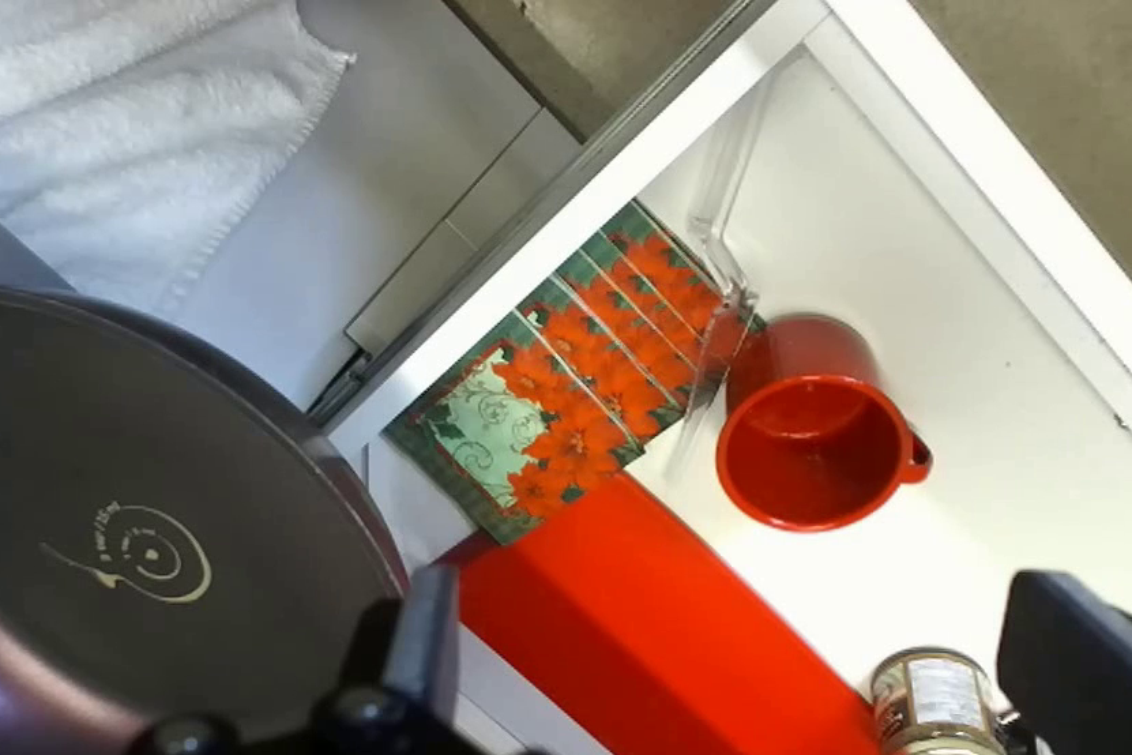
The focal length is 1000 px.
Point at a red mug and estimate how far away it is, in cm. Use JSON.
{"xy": [823, 447], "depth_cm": 55.7}
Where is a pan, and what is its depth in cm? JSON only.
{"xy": [72, 526], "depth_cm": 48.8}
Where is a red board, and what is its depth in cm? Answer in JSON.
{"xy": [605, 604], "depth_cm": 67.8}
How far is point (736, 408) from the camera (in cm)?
50.7
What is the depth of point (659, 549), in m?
0.645
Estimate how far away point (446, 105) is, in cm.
95.4
